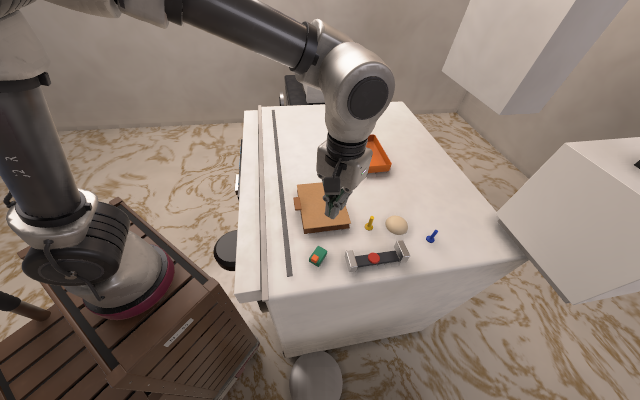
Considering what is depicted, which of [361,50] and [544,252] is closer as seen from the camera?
[361,50]

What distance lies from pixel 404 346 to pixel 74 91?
3.372 m

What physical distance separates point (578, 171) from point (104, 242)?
981 mm

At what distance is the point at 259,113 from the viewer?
1125 mm

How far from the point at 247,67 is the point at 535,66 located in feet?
7.115

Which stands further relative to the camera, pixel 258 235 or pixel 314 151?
pixel 314 151

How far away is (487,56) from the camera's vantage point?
1279 mm

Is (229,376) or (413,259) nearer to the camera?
(413,259)

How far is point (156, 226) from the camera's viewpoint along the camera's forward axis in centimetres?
171.1

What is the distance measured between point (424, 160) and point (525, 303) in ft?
4.242

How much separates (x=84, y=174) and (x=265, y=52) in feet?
8.531

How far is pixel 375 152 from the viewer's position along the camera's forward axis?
0.963 meters

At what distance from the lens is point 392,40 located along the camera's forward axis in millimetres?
2321

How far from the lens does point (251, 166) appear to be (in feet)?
2.910

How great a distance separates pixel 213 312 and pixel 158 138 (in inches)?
94.53

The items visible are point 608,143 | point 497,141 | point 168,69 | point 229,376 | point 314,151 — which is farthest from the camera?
point 497,141

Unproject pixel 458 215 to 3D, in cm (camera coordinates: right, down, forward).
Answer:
(45.4, 5.1, 77.3)

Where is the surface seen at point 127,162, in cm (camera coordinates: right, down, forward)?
(-175.2, -34.1, 214.4)

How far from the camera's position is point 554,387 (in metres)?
1.200

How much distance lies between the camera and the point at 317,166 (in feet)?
1.350

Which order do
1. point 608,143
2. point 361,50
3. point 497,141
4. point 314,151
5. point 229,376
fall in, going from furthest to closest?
1. point 497,141
2. point 229,376
3. point 314,151
4. point 608,143
5. point 361,50

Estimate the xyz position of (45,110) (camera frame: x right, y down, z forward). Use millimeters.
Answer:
(-335, -109, 288)

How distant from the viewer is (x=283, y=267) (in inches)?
24.51
